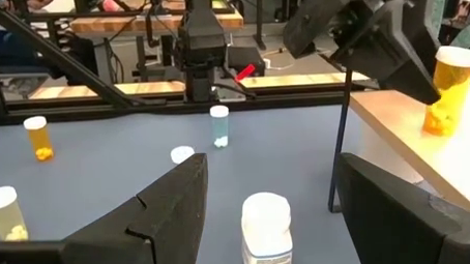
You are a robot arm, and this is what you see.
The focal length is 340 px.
tool tip to the larger white bottle seen at (x=266, y=239), distance please
Measure in millimetres. Answer in JSON.
Answer: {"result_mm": 175}
